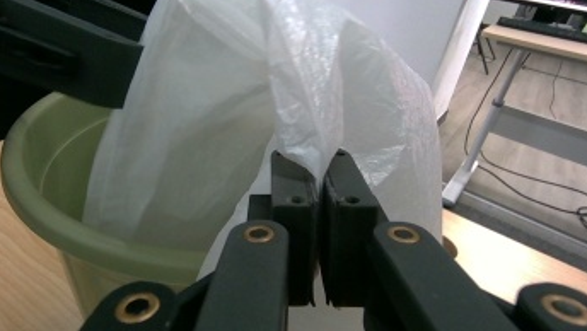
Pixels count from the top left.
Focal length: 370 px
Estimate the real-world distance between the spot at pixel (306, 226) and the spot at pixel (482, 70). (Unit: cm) 415.5cm
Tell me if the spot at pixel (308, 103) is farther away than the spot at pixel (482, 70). no
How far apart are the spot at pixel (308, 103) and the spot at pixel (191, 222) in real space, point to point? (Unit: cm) 7.6cm
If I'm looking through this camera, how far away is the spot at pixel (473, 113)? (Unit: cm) 263.9cm
